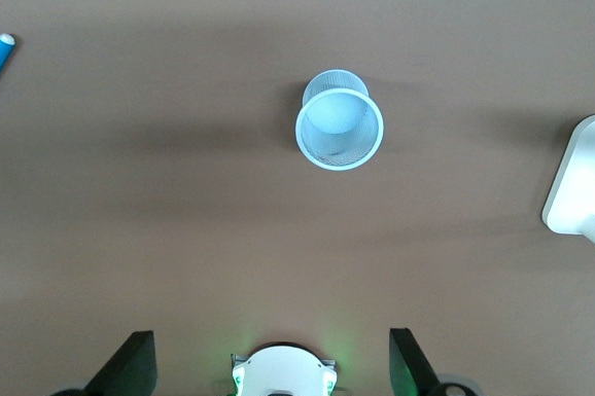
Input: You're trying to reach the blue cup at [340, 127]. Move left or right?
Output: right
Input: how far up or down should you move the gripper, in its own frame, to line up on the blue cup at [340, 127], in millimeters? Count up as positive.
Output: 100
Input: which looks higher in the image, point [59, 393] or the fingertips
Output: the fingertips
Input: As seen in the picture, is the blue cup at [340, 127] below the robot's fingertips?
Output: no
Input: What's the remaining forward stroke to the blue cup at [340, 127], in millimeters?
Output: 351
